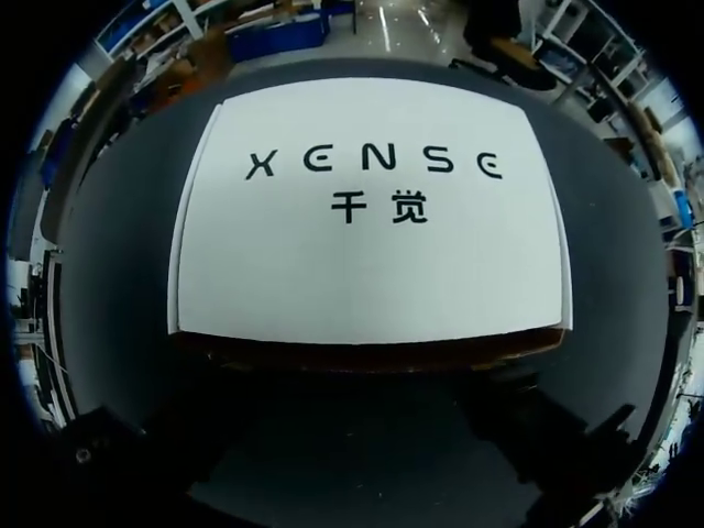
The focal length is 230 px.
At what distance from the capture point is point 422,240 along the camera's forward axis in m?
0.085

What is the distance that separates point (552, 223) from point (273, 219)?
0.135 meters

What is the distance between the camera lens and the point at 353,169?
87 mm

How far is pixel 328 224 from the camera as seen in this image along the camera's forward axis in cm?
8.5

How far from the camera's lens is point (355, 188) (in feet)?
0.284

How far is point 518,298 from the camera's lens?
83mm

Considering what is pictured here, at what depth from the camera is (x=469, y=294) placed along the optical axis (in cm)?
8.3

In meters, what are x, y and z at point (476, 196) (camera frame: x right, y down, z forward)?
(0.050, -0.033, 0.088)

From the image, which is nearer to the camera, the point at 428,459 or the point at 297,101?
the point at 297,101

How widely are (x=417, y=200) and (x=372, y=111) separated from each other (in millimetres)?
51

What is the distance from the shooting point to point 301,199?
0.282 ft

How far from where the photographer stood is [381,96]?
0.093 meters

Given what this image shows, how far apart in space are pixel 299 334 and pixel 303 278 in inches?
0.80

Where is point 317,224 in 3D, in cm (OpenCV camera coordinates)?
(-1.7, -1.8, 8.5)

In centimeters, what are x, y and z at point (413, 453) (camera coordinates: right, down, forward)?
(3.3, 11.9, 11.5)

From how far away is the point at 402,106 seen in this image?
9.2 cm

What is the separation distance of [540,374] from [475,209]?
0.460 feet

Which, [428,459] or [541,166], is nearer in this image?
[541,166]

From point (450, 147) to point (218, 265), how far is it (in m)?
0.114

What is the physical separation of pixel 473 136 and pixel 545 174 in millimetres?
49

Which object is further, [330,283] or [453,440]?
[453,440]
